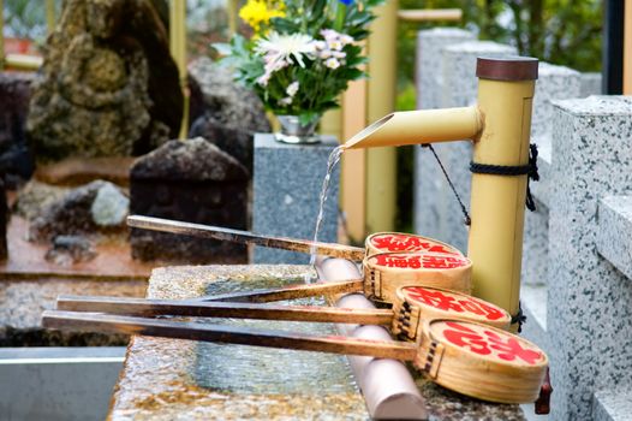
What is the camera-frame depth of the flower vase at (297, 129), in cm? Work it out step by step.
Edge pixels: (274, 135), (319, 137)
Physical span across the line of sight ≈ 21.0 cm
Span in the image = √((319 - 274)² + (137 - 135)²) = 45 px
Focal length ≈ 1110 px
Distance = focal length · physical span / span in the image = 1110 · 21.0 / 45 = 518.0 cm
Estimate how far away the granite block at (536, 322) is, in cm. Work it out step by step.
Edge pixels: (544, 285), (546, 351)
Physical span across the line of sight ≈ 22.7 cm
Span in the image = √((546 - 544)² + (351 - 285)²) = 66 px
Distance = focal length · physical span / span in the image = 1110 · 22.7 / 66 = 381.8 cm
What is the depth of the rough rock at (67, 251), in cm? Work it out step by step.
Edge pixels: (45, 253), (97, 253)
Physical span across the line of sight ≈ 28.9 cm
Span in the image = 97 - 45 = 52 px
Distance = focal length · physical span / span in the image = 1110 · 28.9 / 52 = 616.9 cm
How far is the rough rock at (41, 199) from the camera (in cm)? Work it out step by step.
Edge pixels: (25, 219), (68, 187)
Physical span across the line of sight ≈ 35.6 cm
Span in the image = √((68 - 25)² + (219 - 187)²) = 54 px
Distance = focal length · physical span / span in the image = 1110 · 35.6 / 54 = 731.8 cm
